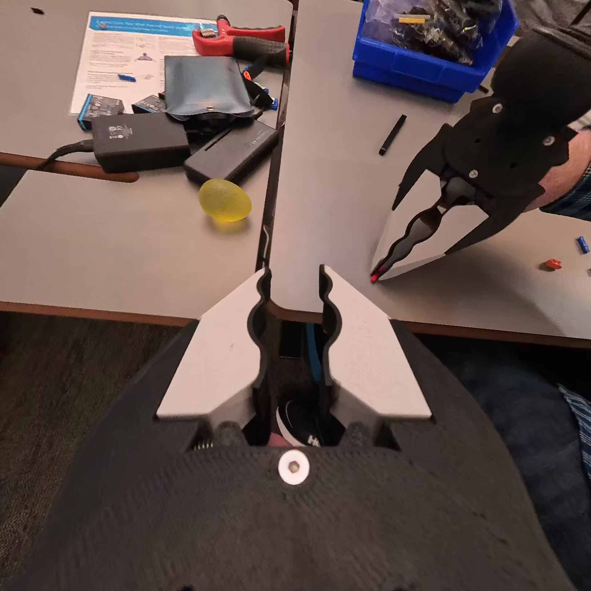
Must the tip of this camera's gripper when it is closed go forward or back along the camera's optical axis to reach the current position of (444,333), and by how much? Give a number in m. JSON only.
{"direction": "forward", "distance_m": 0.110}

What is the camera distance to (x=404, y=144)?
1.198 feet

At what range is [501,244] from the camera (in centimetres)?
30.6

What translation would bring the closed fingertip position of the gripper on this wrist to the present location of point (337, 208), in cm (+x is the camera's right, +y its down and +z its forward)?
(5.0, -8.9, 14.6)

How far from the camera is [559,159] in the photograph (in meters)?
0.167

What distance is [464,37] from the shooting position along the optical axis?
37.7 centimetres

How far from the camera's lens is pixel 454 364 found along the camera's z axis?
0.980ft

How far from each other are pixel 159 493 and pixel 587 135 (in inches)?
13.36

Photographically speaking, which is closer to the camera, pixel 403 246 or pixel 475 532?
pixel 475 532

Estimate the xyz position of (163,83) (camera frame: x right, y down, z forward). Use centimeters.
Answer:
(-20.1, -32.3, 37.8)

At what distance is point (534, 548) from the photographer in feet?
0.139

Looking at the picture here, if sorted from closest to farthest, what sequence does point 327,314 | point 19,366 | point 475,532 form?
point 475,532 < point 327,314 < point 19,366

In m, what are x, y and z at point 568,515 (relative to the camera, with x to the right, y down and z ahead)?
(0.237, 0.191, 0.215)

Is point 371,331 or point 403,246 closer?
point 371,331

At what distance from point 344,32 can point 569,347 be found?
64.8 centimetres

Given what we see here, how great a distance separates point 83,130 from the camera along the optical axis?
0.318 meters

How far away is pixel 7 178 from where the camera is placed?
27.5cm

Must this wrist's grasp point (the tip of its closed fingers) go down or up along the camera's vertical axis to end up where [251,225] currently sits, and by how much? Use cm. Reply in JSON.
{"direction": "up", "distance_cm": 6.6}

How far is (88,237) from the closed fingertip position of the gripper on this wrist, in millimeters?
245

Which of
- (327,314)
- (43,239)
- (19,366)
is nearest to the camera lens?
(327,314)

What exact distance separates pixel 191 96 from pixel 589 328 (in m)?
0.548

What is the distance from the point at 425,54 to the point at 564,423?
1.773ft

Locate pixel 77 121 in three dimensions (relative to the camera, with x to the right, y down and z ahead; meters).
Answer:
(-0.270, -0.216, 0.307)

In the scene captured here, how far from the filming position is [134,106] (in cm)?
33.0

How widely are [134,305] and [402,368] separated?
24.6 centimetres

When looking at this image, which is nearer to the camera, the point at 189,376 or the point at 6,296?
the point at 189,376

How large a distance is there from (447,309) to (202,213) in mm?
291
